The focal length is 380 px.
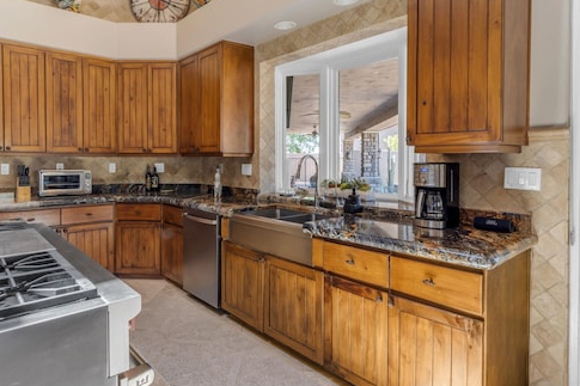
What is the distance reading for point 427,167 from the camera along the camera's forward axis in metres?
2.19

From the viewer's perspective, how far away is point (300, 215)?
300 centimetres

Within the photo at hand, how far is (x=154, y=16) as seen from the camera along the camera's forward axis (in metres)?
4.33

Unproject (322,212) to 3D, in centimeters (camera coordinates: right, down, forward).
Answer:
(25, 14, 299)

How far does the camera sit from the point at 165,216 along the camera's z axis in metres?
3.85

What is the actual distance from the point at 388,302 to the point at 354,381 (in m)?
0.54

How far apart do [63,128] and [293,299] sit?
2.99 metres

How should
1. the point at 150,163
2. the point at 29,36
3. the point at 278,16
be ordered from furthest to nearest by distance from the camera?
the point at 150,163
the point at 29,36
the point at 278,16

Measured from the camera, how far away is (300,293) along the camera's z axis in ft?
7.95

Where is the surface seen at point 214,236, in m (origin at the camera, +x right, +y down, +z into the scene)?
(-0.63, 0.35, 3.11)

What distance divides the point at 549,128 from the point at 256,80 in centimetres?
248

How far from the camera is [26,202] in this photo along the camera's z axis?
3284 mm

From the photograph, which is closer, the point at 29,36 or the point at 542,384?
the point at 542,384

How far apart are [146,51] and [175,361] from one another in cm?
317

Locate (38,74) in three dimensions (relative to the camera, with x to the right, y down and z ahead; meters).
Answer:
(-2.49, -1.17, 3.51)

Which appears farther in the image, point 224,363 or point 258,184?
point 258,184

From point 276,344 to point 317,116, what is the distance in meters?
1.92

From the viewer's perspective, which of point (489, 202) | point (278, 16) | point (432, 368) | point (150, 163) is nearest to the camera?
point (432, 368)

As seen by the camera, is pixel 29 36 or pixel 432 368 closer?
pixel 432 368

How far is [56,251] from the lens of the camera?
3.97 ft

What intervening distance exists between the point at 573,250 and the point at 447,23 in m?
1.29

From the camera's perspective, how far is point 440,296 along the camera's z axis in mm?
1765

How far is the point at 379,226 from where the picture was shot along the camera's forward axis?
234cm
